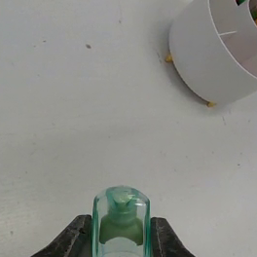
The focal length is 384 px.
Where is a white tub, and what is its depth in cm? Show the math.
Position in the image: (215, 58)
Edge pixels: (177, 68), (256, 26)
Size in the image = √((256 − 177)² + (68 − 26)²) = 89 px
Physical size ≈ 10.8 cm
Depth = focal length × physical size ÷ size in the image = 384 × 10.8 ÷ 89 = 46.6 cm
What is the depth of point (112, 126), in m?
0.438
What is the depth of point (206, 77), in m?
0.488
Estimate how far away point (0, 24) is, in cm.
38.8
